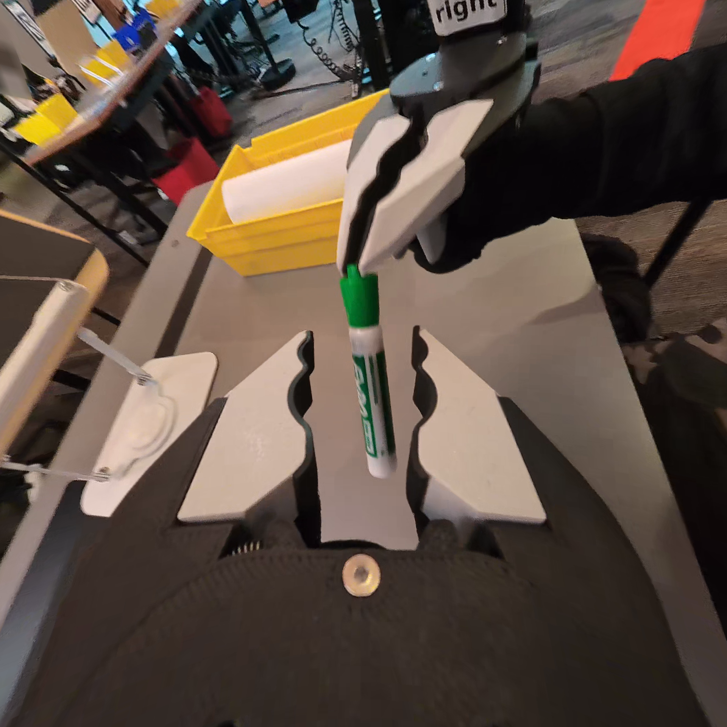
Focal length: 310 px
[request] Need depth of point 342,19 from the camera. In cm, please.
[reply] approximately 216.4 cm
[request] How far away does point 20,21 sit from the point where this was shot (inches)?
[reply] approximately 85.6 in
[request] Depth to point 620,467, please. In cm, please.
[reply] approximately 23.1 cm
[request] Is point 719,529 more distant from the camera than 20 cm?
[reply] yes
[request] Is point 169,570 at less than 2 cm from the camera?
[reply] no
